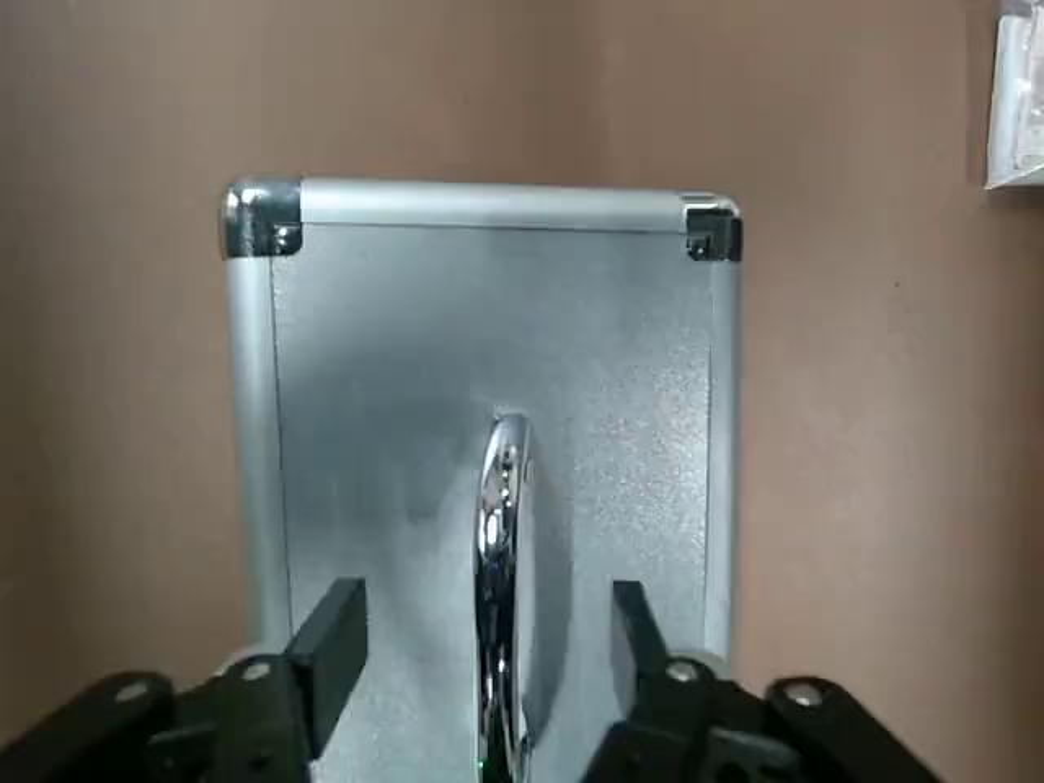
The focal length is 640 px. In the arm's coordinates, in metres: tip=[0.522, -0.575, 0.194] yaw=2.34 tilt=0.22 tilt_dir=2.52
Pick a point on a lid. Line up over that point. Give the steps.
Lid: at (393, 376)
Spot straight below the gripper: (490, 604)
Offset right in the image: about -0.023 m
Offset up in the image: about 0.055 m
Image right, in the arm's axes = (cos(yaw), sin(yaw)) = (cos(2.34), sin(2.34)) = (-0.696, 0.718)
Image up, in the arm's axes = (-sin(yaw), cos(yaw)) = (-0.718, -0.696)
Move = offset right * image right + offset up * image up = -0.023 * (-0.696, 0.718) + 0.055 * (-0.718, -0.696) = (-0.023, -0.055) m
New position = tip + move = (0.522, -0.575) + (-0.023, -0.055) = (0.499, -0.630) m
Distance to move = sqrt((-0.023)^2 + (-0.055)^2) = 0.060 m
Lined up before moving (within 0.02 m)? 0.060 >= 0.02, so no
